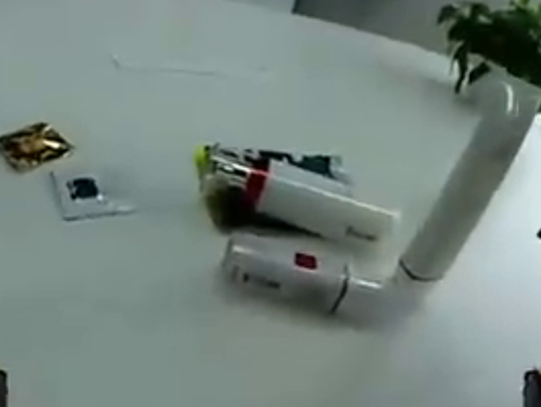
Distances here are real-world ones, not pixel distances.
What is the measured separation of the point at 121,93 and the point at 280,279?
0.319 m

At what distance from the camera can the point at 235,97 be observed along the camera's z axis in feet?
1.828

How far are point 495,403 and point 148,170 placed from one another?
1.116 feet

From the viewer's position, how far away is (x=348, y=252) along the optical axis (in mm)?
359

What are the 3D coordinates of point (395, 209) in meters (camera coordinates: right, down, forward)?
(0.131, 0.007, 0.442)

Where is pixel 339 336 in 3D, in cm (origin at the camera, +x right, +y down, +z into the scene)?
(4.7, 9.0, 28.2)

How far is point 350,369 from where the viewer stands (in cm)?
26.1

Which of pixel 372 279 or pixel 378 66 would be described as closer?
pixel 372 279

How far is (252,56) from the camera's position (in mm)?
729

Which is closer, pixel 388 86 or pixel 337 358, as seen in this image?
pixel 337 358

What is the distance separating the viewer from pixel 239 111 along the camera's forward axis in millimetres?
525

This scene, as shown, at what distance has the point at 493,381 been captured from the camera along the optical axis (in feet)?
0.912

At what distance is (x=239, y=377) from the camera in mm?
235

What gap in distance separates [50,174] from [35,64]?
0.247 m

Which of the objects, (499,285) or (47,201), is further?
(499,285)

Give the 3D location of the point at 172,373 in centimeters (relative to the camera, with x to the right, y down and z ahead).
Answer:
(-5.4, 9.5, 22.3)

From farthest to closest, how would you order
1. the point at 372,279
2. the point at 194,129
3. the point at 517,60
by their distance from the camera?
the point at 517,60
the point at 194,129
the point at 372,279

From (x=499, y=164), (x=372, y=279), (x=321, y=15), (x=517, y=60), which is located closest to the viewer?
(x=499, y=164)

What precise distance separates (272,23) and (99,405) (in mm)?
1010

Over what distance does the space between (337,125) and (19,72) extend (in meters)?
0.425

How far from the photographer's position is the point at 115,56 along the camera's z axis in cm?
56.4

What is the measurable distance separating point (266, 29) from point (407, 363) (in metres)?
0.846

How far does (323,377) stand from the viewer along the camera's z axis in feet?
0.820
